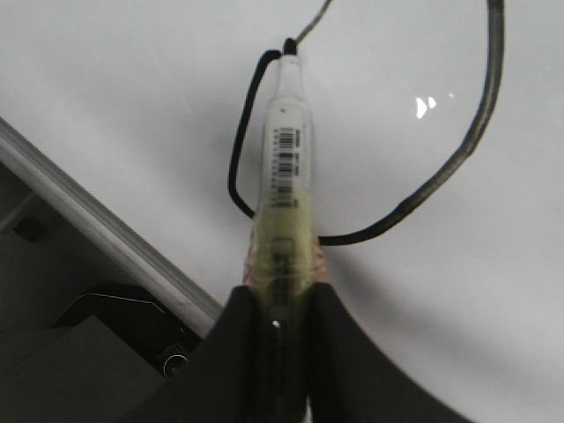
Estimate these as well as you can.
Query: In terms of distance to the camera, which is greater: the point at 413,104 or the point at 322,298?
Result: the point at 413,104
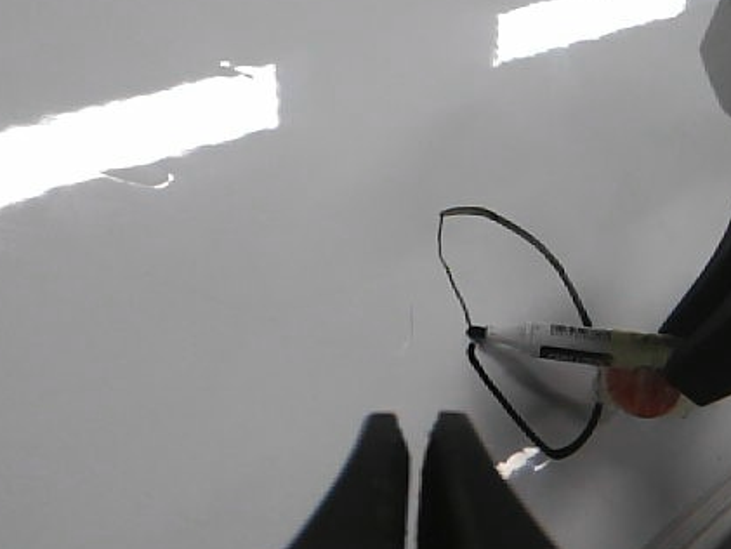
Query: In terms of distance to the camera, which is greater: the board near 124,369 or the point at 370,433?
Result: the board near 124,369
